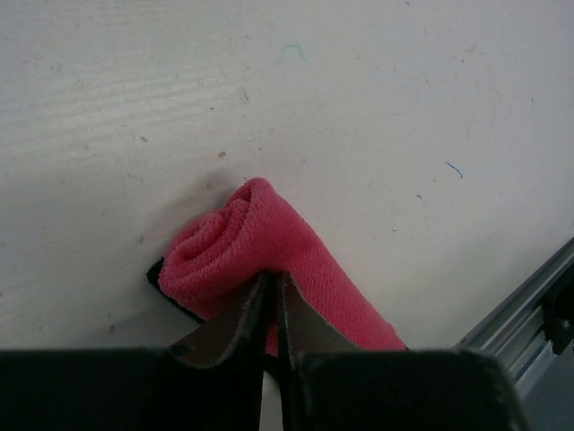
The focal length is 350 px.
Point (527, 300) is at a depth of 34 centimeters.
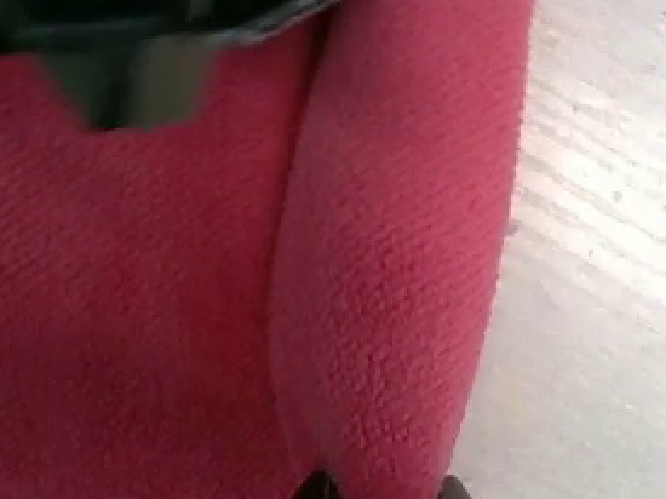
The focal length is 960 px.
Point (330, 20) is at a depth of 16 centimeters.
